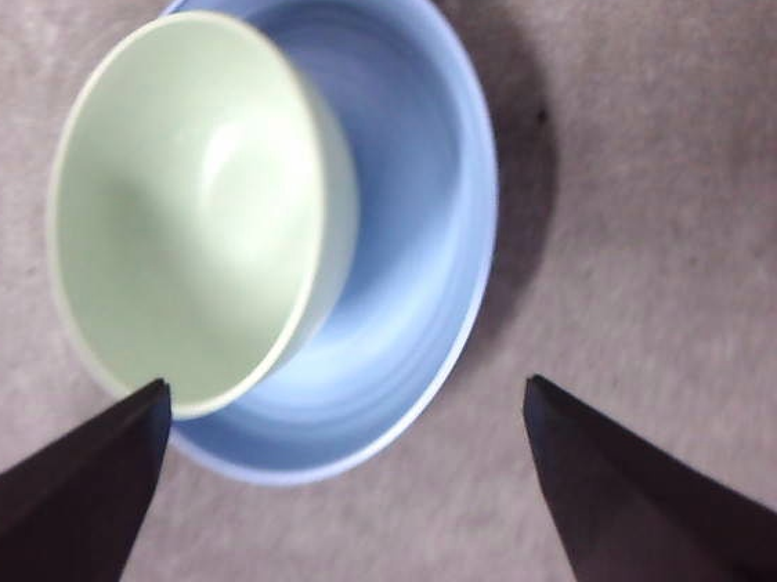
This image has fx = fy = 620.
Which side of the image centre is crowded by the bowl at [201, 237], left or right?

Left

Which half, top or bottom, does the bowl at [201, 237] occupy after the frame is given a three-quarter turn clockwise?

Bottom

